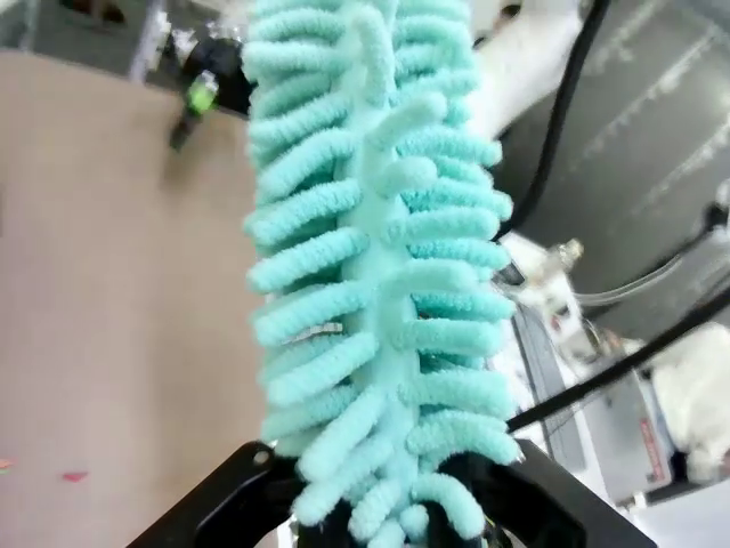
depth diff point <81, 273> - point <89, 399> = 2.9 inches
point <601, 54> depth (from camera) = 59.2 inches
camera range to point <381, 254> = 3.9 inches
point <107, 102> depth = 25.5 inches
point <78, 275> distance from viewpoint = 17.2 inches
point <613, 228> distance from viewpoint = 71.3 inches
